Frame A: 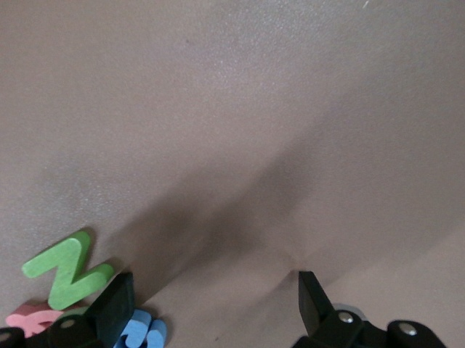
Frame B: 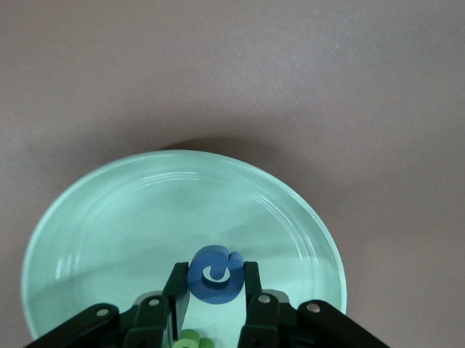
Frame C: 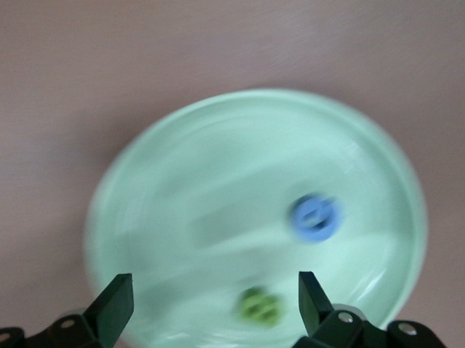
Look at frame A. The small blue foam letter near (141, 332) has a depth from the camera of 5.6 in.
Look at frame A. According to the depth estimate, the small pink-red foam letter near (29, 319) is 5.5 in from the camera.
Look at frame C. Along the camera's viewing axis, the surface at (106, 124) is 6.6 in out.
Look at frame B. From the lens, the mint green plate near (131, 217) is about 7.1 in away.
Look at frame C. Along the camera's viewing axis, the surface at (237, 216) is 7.2 in out.
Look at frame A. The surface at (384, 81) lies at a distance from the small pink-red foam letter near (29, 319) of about 8.2 in.
